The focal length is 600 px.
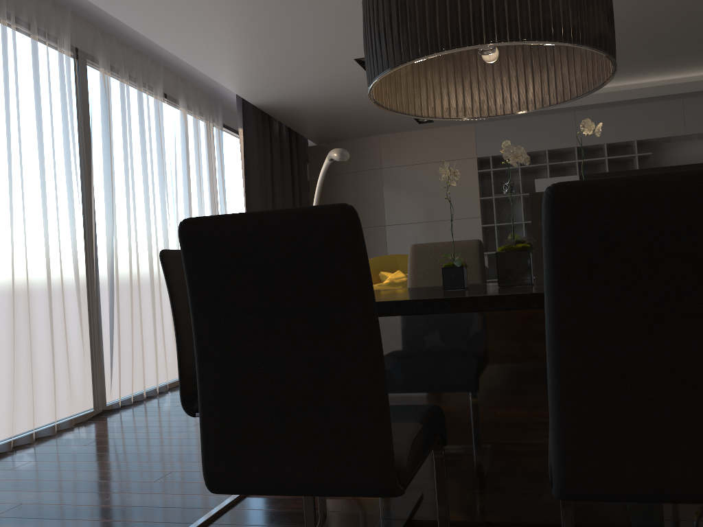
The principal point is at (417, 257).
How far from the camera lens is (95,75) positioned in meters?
4.24

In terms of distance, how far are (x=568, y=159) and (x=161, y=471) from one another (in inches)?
225

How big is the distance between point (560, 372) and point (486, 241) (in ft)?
20.9

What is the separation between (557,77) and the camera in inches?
76.5

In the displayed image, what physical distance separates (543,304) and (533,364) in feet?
1.68

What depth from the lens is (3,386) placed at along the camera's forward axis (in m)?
3.25

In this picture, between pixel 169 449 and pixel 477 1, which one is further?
pixel 169 449

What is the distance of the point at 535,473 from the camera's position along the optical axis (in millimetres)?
1902

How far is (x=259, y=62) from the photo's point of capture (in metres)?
4.61

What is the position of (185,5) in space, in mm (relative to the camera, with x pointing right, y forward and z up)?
(-1384, 3602, 1502)

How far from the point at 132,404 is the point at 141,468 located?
1.76 metres

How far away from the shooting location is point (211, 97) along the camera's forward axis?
234 inches

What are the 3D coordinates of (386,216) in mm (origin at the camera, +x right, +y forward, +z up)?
(-382, 7282, 495)

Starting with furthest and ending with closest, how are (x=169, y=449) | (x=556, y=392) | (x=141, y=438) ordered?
1. (x=141, y=438)
2. (x=169, y=449)
3. (x=556, y=392)

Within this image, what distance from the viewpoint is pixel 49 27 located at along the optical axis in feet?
12.5

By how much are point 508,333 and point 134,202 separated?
11.9ft

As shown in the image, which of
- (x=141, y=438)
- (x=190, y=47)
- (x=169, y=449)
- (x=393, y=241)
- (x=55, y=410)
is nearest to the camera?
(x=169, y=449)

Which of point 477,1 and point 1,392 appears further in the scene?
point 1,392

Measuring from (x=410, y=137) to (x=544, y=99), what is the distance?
512 cm

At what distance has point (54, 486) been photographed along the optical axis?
8.61ft

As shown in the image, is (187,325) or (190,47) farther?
(190,47)

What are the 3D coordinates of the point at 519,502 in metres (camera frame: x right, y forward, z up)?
(0.32, 1.91, -0.78)

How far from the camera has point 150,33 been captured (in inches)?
156
